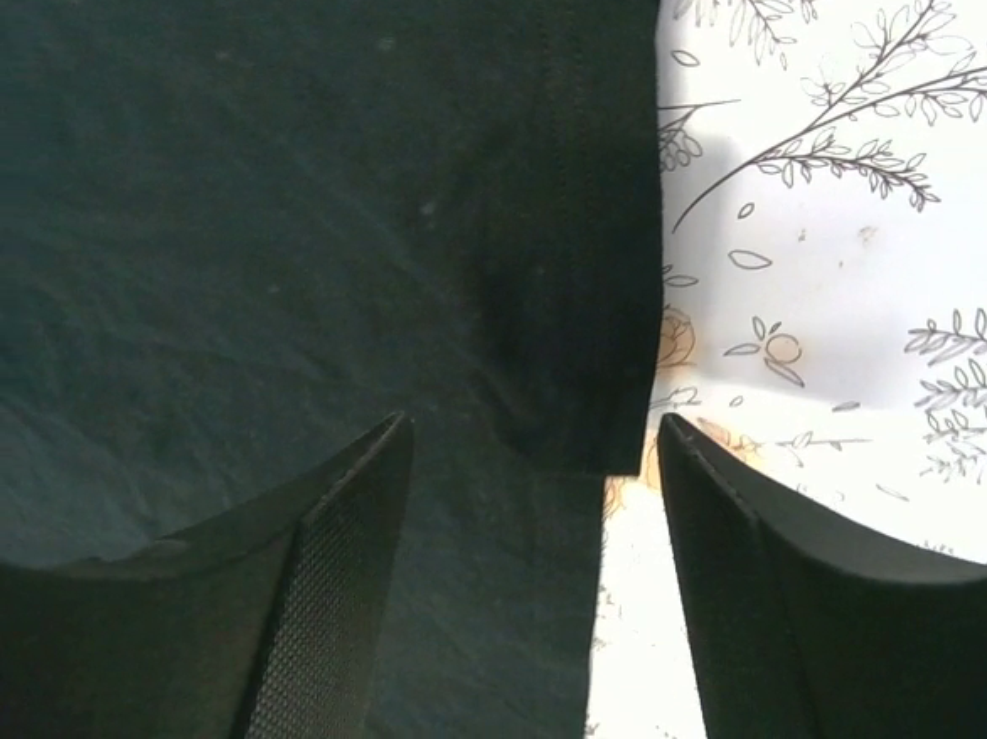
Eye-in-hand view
Is the black cloth at (330, 179) to the gripper's left or to its right?

left

By how much should the gripper move forward to bring its tips level with the black cloth at (330, 179)? (in centimetres) Digits only.

6.1

